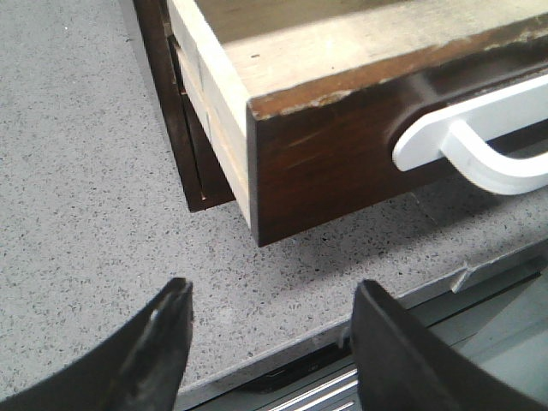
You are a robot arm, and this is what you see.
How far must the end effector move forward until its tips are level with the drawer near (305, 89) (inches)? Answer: 1.2
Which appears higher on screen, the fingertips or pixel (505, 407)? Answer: the fingertips
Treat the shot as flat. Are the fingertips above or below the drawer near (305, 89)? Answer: below
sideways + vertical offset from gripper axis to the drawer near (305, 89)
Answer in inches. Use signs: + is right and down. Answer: [0.4, -2.2]
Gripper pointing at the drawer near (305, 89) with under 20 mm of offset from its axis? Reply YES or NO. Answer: NO
